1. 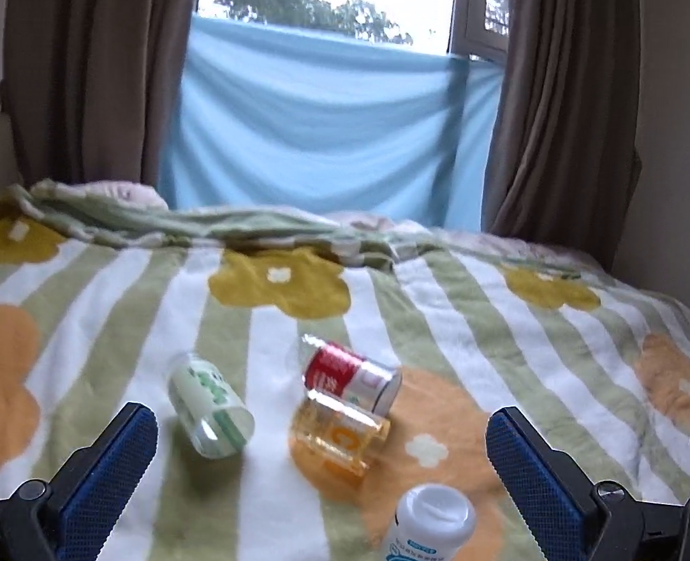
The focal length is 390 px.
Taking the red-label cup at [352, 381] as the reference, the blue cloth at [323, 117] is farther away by 29 inches.
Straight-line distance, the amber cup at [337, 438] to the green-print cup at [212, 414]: 4 inches.
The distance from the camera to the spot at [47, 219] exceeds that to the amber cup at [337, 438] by 11 inches.
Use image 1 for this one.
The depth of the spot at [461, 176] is 51 inches.
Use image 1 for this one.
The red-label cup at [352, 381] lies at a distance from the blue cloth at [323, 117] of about 38 inches.
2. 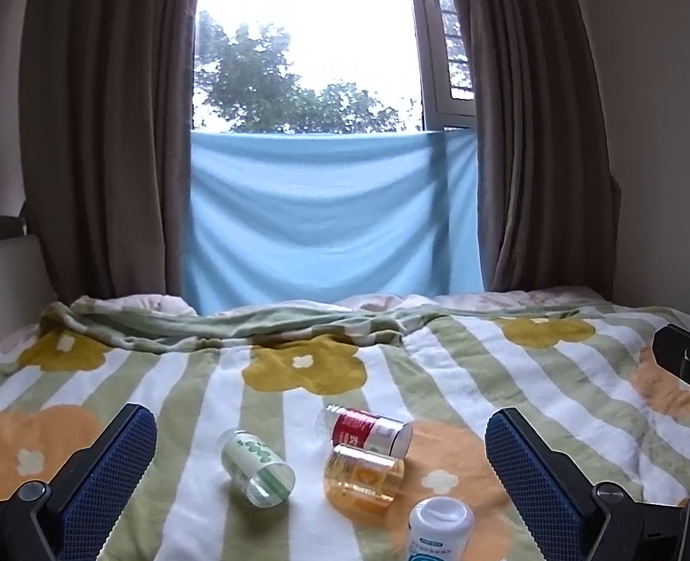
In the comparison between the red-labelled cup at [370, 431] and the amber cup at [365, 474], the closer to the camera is the amber cup.
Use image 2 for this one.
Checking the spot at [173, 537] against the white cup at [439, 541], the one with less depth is the white cup at [439, 541].
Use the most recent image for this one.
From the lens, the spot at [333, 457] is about 17 inches away.
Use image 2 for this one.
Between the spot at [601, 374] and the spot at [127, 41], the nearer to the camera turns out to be the spot at [601, 374].
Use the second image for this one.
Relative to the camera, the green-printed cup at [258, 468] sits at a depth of 15 inches.
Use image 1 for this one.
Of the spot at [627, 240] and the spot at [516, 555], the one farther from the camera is the spot at [627, 240].
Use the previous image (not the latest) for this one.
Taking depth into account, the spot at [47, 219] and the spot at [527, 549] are 36 inches apart.
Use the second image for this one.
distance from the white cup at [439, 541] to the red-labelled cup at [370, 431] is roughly 8 inches
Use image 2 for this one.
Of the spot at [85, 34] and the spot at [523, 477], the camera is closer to the spot at [523, 477].
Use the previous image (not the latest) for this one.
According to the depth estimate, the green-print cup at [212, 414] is 12 inches from the camera.
